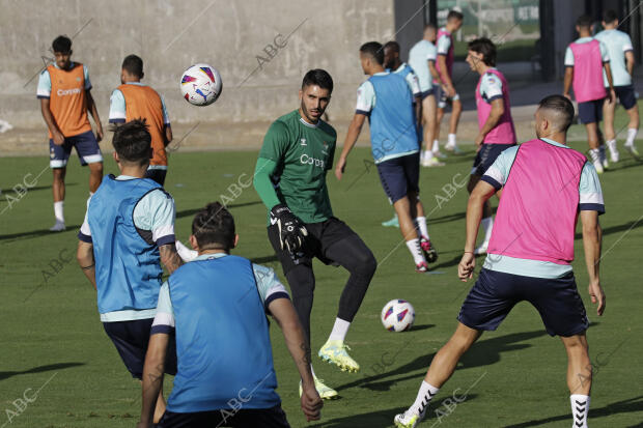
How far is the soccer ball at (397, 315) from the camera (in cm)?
1845.3
